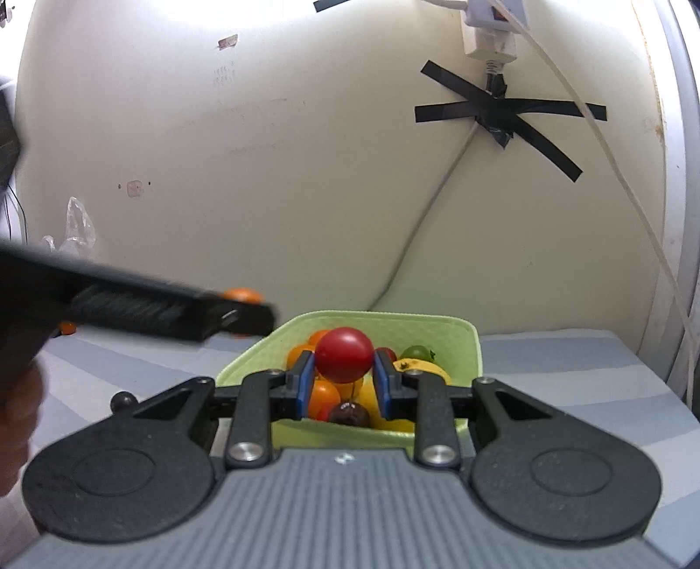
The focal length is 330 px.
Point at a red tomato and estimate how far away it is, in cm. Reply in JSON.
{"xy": [344, 352], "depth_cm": 13.4}
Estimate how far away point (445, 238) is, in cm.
33.1
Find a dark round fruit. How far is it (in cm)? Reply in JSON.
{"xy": [351, 413], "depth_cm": 16.9}
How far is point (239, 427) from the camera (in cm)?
6.5
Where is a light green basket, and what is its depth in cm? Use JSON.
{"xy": [453, 338], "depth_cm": 27.4}
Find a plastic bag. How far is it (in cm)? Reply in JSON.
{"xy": [81, 237], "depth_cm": 43.4}
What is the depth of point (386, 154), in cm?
31.8
